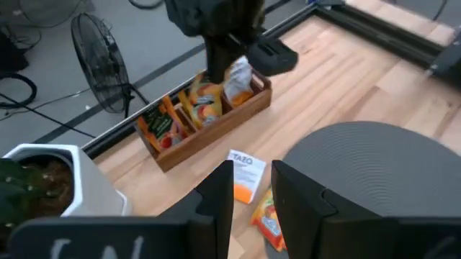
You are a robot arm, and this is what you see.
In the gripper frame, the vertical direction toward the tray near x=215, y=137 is down.
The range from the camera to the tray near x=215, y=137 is 425 mm.
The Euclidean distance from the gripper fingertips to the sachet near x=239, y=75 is 339 mm.
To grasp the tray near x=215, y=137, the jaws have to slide left.
